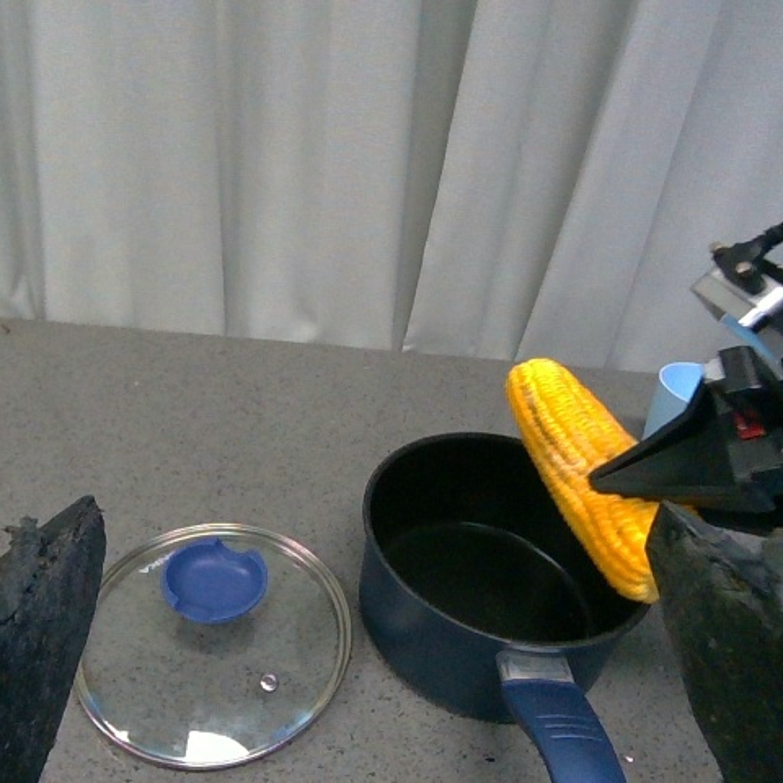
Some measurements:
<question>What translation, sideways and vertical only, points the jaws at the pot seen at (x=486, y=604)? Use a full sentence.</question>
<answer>In the plane normal to the approach direction, the tool must move to align with the pot seen at (x=486, y=604) by 0.106 meters right and 0.262 meters down.</answer>
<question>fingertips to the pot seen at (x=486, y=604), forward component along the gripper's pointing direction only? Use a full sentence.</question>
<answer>For the fingertips to be even with the pot seen at (x=486, y=604), the arm must advance 0.225 meters.</answer>
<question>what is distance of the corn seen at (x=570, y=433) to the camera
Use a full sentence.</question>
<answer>In camera coordinates, the corn seen at (x=570, y=433) has a depth of 0.331 meters.</answer>
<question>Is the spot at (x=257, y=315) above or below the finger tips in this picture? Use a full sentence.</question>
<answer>The spot at (x=257, y=315) appears above the finger tips in the picture.</answer>
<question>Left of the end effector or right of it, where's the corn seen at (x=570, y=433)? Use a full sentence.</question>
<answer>Aligning the TCP with the corn seen at (x=570, y=433) requires a shift to the right.</answer>
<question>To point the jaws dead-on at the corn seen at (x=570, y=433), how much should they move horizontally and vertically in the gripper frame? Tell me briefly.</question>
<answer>It's 0.122 meters right and 0.112 meters down.</answer>
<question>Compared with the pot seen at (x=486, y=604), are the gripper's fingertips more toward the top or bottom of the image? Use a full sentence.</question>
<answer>The gripper's fingertips are nearer the top of the image than the pot seen at (x=486, y=604).</answer>
